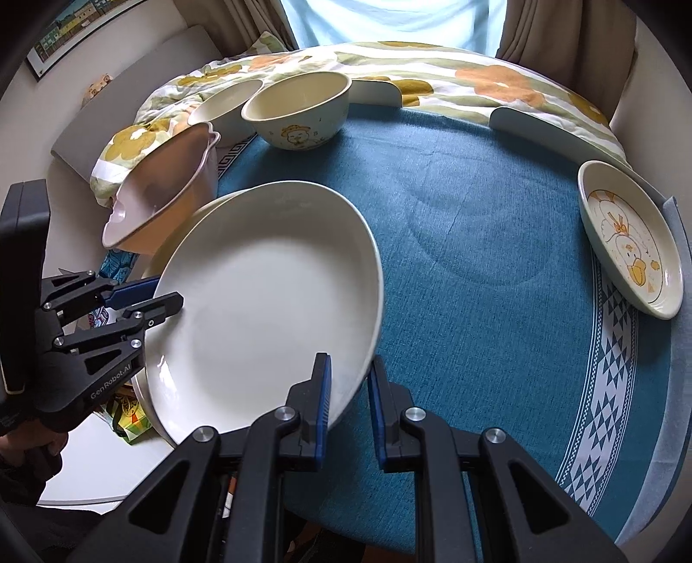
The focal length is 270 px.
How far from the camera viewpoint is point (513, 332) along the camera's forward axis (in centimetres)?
14.9

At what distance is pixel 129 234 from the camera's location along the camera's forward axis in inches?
6.42

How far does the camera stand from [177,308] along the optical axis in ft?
0.545

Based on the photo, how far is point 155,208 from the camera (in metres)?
0.257

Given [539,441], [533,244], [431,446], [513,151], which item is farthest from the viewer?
[513,151]

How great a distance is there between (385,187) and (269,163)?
0.431 ft

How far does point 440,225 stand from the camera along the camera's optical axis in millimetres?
186

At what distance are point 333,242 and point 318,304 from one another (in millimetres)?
36

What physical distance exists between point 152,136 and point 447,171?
99.3 cm

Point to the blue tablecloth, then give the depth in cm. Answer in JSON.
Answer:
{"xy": [498, 260], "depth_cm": 16.9}

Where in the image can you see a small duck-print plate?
(632, 238)

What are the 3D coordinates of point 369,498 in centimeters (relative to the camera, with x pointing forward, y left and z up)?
(12.7, -1.4, -12.3)

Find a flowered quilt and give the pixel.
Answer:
[433,69]

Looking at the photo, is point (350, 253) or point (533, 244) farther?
point (533, 244)

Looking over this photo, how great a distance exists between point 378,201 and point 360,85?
17.1 cm

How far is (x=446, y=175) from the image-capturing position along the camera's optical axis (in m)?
0.204

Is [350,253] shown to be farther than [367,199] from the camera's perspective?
No

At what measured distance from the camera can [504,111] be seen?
0.189 meters

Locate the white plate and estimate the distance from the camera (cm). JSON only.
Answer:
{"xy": [268, 303], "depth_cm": 15.6}

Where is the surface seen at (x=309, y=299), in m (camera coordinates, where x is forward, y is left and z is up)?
(0.148, 0.021, -0.002)

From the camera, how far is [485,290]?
0.533ft
